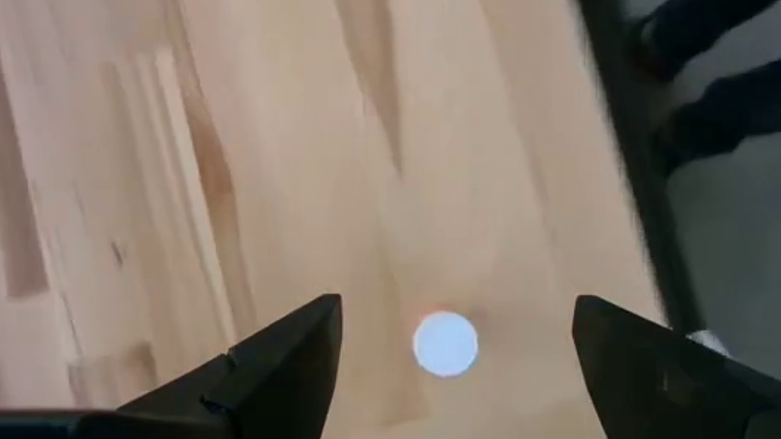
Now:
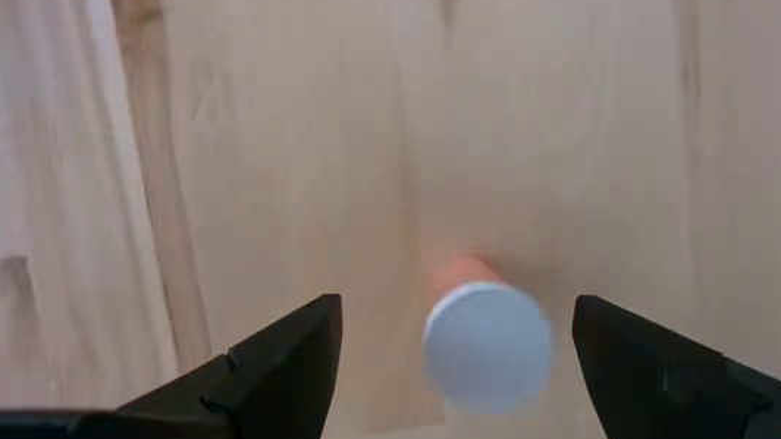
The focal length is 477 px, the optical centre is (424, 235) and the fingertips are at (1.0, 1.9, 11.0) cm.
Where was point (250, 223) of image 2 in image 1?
[294, 301]
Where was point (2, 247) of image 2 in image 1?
[133, 337]
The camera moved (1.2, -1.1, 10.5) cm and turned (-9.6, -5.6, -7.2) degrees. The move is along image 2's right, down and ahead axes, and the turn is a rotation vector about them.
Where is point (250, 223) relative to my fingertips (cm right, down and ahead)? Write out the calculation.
In image 1: (294, 301)
Lens distortion: small
Corrected for the turn = (294, 301) rotated by (9.6, 5.6, 7.2) degrees = (342, 207)
Shift in x = 342 − 250 = 92 px
Pixels from centre = 342 − 424 = -82 px
Depth = (focal length × move right − pixels from centre × move ahead) ÷ shift = (477 × 1.2 − (-82) × 10.5) ÷ 92 = (572.4 − (-861)) ÷ 92 = 1433.4 ÷ 92 = 15.6 cm
Right of the camera = (x − centre x) × depth ÷ focal length = (250 − 424) × 15.6 ÷ 477 = -5.7 cm
Down from the camera = (y − centre y) × depth ÷ focal length = (223 − 235) × 15.6 ÷ 477 = -0.4 cm
From the fingertips = (right, down, depth) − fingertips = (-5.7, -0.4, 15.6) − (1.0, 1.9, 11.0) = (-6.7, -2.3, 4.6) cm
Between the fingers? no
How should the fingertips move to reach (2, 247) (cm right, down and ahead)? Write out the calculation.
In image 1: (133, 337)
Lens distortion: small
Corrected for the turn = (133, 337) rotated by (9.6, 5.6, 7.2) degrees = (192, 221)
Shift in x = 192 − 2 = 190 px
Pixels from centre = 192 − 424 = -232 px
Depth = (focal length × move right − pixels from centre × move ahead) ÷ shift = (477 × 1.2 − (-232) × 10.5) ÷ 190 = (572.4 − (-2436)) ÷ 190 = 3008.4 ÷ 190 = 15.8 cm
Right of the camera ≈ -14.2 cm
Down from the camera ≈ 0.4 cm
From the fingertips = (right, down, depth) − fingertips = (-14.2, 0.4, 15.8) − (1.0, 1.9, 11.0) = (-15.2, -1.5, 4.8) cm
Between the fingers? no
